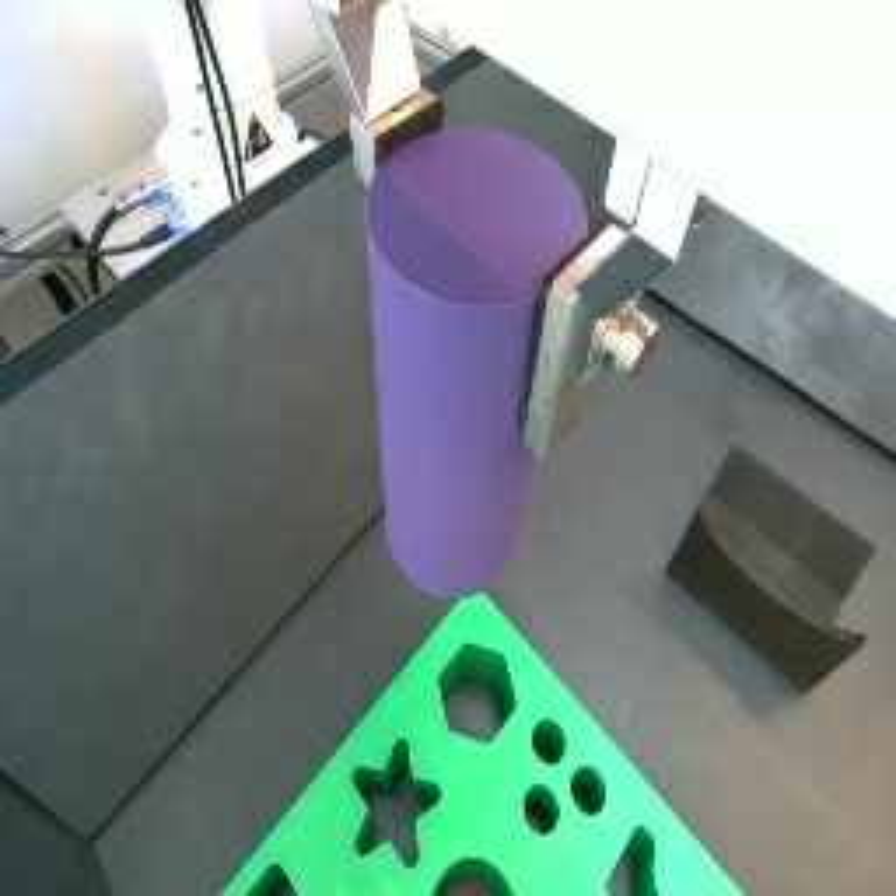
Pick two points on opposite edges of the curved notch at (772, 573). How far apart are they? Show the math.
Physical span ≈ 11.4 cm
Edges: (728, 624), (827, 511)
Span in the image = √((827 - 728)² + (624 - 511)²) = 150 px
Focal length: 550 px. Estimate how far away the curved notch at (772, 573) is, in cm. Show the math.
Depth = focal length · physical span / span in the image = 550 · 11.4 / 150 = 41.8 cm
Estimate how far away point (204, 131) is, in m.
0.539
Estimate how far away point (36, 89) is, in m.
0.670
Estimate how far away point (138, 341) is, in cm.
38.2
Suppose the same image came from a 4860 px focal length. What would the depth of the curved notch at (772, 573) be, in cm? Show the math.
Depth = focal length · physical span / span in the image = 4860 · 11.4 / 150 = 369.4 cm
